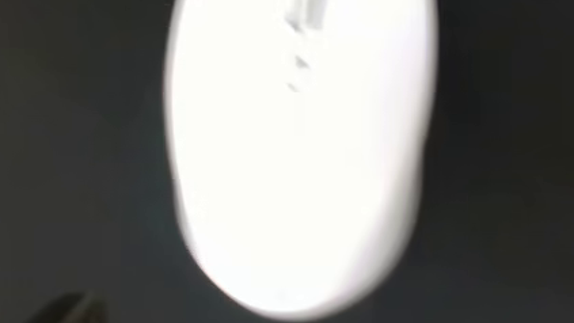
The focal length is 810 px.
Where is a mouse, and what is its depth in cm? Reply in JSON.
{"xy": [300, 72], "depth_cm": 20.4}
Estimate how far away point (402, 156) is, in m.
0.207
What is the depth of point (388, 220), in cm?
21.1
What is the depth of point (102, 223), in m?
0.222
